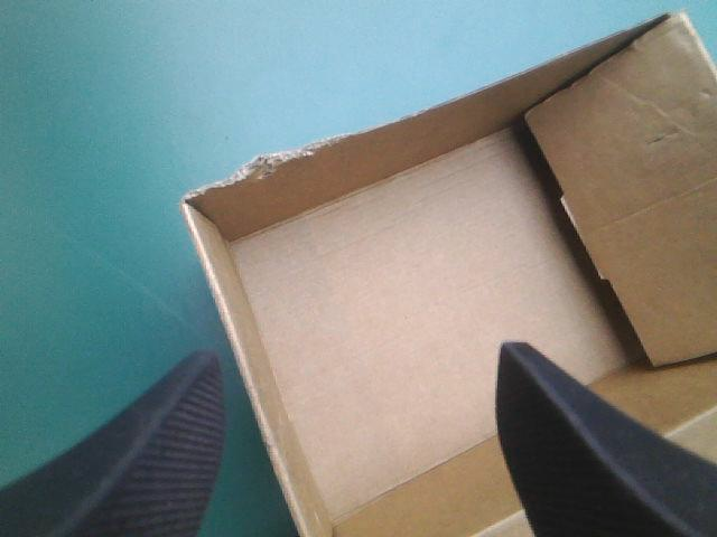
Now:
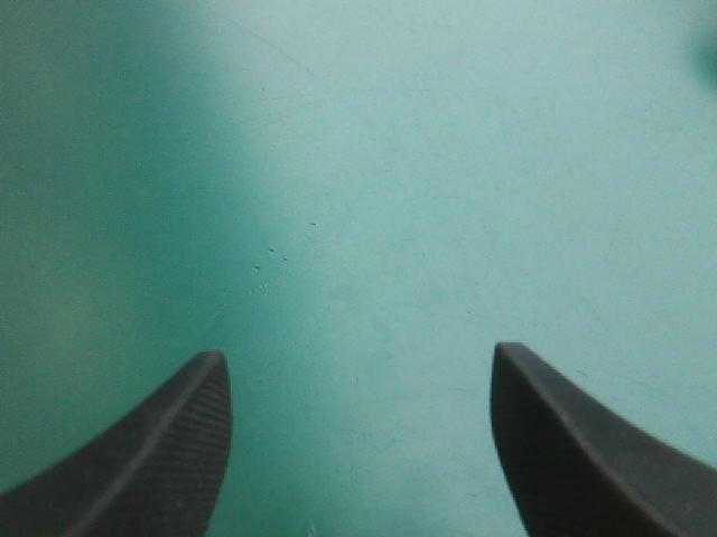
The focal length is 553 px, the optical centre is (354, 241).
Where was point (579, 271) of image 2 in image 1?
out of view
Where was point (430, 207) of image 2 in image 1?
out of view
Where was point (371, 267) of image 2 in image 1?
out of view
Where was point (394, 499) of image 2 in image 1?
out of view
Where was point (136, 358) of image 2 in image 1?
out of view
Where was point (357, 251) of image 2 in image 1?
out of view
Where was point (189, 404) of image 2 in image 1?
on the gripper
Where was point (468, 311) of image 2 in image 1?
out of view
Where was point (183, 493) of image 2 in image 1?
on the gripper
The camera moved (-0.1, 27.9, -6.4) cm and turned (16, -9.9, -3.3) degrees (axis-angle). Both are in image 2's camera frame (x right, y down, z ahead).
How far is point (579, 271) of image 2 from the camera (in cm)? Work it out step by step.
Same point in image 1: out of view, so can't triangulate
Depth by eye ≈ 28.8 cm
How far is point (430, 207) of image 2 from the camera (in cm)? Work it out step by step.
Same point in image 1: out of view, so can't triangulate
Depth by eye ≈ 31.6 cm
